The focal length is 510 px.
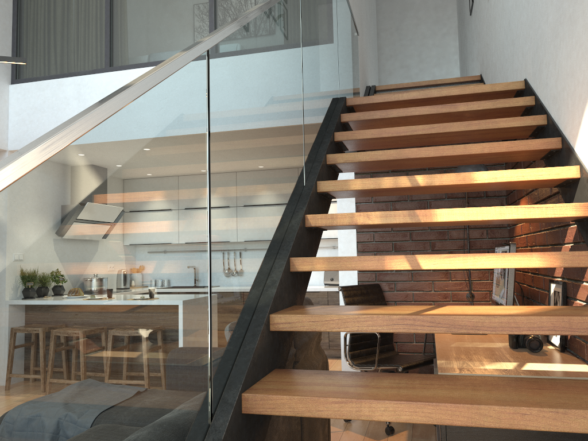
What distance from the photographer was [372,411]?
1228mm

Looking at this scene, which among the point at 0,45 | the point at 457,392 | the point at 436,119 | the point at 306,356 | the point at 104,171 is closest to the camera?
the point at 104,171

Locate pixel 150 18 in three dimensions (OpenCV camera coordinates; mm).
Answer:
(-1423, -2003, 5038)

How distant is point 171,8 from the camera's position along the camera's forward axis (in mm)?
4982

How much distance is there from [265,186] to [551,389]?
102 centimetres

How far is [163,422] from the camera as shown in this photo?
1.02 metres

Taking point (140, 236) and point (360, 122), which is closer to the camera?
point (140, 236)

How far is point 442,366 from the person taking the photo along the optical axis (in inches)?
84.3

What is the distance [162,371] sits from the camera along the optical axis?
1021 millimetres

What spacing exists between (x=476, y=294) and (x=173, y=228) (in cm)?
347

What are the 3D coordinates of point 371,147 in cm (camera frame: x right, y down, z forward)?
(47, -43, 305)

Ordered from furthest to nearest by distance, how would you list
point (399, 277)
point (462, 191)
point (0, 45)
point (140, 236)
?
1. point (0, 45)
2. point (399, 277)
3. point (462, 191)
4. point (140, 236)

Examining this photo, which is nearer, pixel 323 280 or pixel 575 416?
pixel 575 416

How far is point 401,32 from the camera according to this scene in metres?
8.47

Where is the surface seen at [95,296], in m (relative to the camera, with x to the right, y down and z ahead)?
(-0.32, 0.12, 0.82)

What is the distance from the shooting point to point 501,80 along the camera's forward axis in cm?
402

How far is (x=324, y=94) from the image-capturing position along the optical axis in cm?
285

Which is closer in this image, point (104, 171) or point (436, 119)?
point (104, 171)

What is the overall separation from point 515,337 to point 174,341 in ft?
6.45

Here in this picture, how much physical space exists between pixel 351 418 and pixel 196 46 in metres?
0.97

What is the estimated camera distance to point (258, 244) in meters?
1.63

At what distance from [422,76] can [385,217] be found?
6.97 metres

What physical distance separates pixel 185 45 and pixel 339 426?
3.68 meters
